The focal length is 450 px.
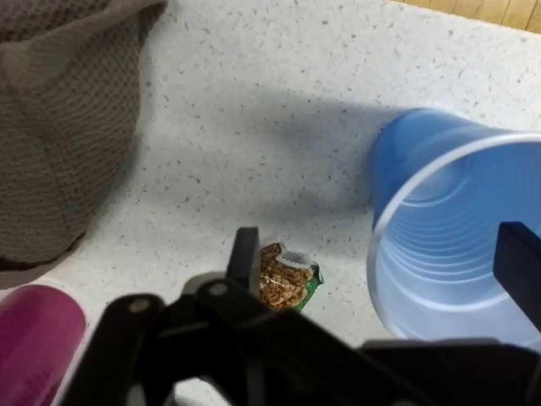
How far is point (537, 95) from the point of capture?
24.2 centimetres

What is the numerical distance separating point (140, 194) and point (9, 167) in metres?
0.07

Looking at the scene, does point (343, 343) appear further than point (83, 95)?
No

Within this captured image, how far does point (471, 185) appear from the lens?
0.769 ft

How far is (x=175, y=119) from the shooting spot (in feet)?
0.87

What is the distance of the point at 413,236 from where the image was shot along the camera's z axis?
8.98 inches

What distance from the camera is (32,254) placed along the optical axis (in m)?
0.27

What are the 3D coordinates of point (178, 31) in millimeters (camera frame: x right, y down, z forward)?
(-49, -92, 243)

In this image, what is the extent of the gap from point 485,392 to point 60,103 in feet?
0.66

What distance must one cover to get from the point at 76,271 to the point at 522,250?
0.904 ft

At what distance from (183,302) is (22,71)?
141 millimetres

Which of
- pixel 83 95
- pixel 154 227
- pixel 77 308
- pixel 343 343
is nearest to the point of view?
pixel 343 343

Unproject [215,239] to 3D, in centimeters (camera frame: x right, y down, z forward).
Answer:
(-3.6, 2.4, 29.6)

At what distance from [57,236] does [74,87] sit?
0.323 ft

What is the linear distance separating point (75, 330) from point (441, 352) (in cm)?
28.7

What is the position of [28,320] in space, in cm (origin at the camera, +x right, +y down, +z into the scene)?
(-14.8, 7.1, 28.4)

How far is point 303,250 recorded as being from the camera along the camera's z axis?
0.29 meters

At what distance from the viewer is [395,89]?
0.25 metres

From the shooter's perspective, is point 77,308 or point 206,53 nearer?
point 206,53

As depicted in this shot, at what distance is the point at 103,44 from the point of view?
21.6cm

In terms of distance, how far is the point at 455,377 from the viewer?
0.09 meters

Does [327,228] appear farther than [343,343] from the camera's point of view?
Yes

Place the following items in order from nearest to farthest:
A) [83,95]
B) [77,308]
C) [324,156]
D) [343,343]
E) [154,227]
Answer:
[343,343]
[83,95]
[324,156]
[154,227]
[77,308]
